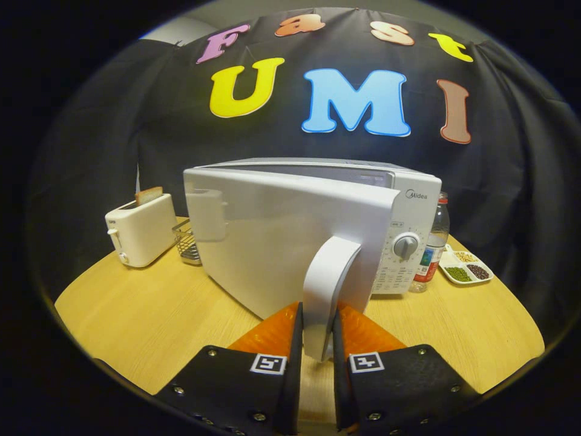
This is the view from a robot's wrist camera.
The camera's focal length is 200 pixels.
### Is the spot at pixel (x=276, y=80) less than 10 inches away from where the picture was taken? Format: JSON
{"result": false}

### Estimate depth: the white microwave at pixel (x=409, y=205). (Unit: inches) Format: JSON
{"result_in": 8.8}

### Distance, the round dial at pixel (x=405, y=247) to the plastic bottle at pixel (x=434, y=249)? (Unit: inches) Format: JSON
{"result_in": 3.2}

